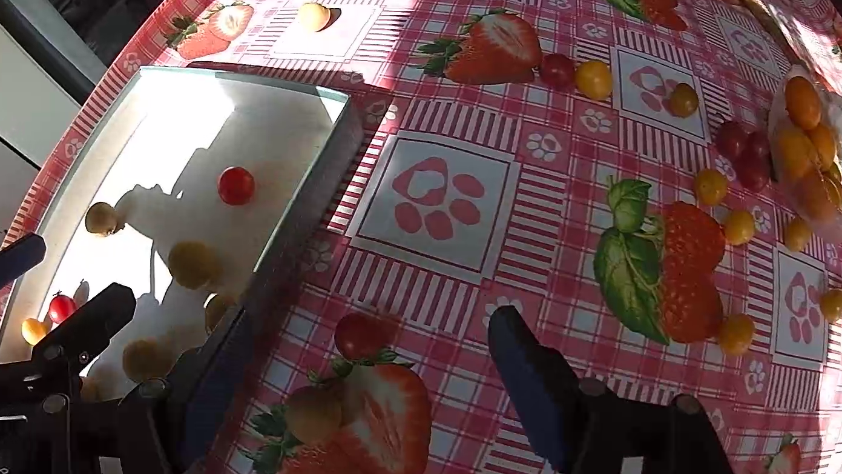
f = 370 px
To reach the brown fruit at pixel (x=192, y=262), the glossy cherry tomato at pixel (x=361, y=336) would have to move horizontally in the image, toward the left.
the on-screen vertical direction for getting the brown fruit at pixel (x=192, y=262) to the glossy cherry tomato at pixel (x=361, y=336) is down
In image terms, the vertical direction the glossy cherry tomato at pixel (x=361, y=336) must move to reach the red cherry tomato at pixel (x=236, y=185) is up.
